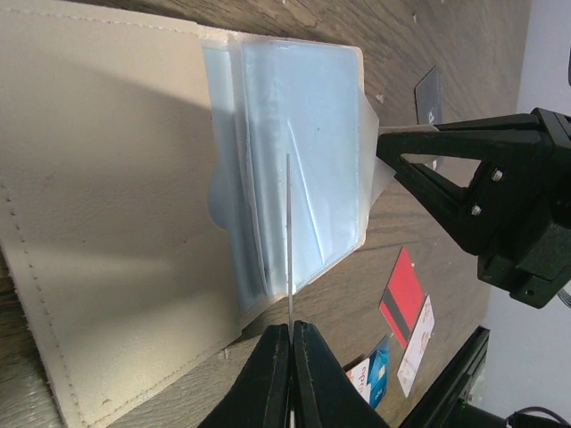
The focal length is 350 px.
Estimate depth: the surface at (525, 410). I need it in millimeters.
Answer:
678 mm.
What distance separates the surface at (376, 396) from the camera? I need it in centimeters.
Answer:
26.4 cm.
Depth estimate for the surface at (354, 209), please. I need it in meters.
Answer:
0.175 m.
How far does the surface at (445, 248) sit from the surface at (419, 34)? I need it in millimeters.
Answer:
219 mm.
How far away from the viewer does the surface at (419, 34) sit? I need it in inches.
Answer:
9.7 in.
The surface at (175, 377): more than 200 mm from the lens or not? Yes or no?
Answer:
No.
